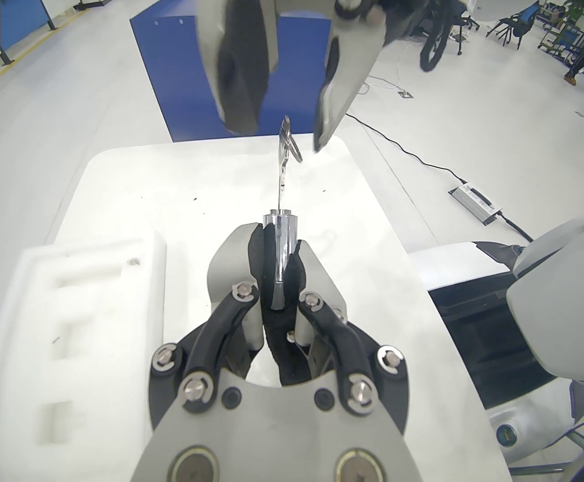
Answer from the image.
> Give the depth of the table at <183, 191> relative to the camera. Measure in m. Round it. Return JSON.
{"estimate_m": 0.43}
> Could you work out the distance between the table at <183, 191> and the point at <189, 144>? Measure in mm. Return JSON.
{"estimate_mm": 156}
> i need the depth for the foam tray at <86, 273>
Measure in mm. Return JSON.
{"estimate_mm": 297}
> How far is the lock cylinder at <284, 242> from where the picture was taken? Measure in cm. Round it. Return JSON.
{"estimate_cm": 11}
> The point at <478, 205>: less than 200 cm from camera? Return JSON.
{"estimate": true}
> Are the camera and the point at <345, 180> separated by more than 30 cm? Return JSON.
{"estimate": true}
